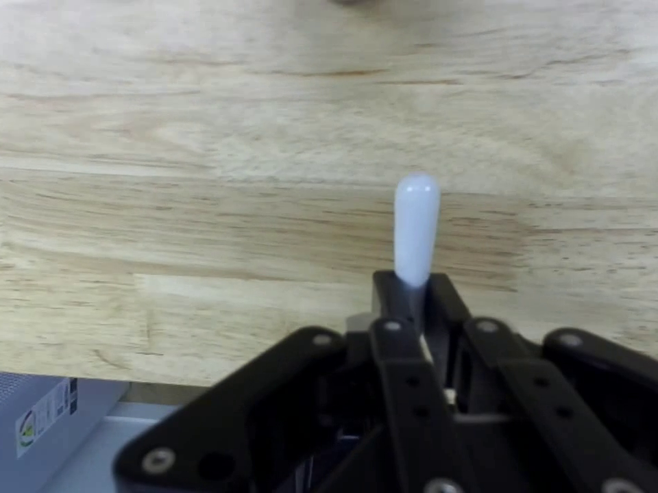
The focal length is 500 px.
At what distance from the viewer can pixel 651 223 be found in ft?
0.80

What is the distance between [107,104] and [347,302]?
161 millimetres

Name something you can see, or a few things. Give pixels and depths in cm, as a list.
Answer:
- spoon (417, 226): 15.6 cm

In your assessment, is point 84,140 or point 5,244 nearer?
point 84,140

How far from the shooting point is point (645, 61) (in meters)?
0.22

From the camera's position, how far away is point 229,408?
0.10 metres

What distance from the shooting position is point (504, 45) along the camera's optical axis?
0.23 m

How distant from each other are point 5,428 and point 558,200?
0.81 meters

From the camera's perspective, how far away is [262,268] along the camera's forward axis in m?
0.27

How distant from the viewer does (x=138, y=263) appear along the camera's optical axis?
0.28m

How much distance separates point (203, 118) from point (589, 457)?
22.4 centimetres

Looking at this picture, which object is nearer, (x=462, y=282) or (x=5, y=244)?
(x=462, y=282)

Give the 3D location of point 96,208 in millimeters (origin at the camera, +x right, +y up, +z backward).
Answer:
(-127, 21, -272)

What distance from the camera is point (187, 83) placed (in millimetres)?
246

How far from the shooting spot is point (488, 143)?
24.0 centimetres

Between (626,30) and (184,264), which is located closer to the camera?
(626,30)

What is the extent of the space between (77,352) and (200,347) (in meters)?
0.08

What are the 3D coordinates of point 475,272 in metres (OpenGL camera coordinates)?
(0.076, -0.013, -0.261)
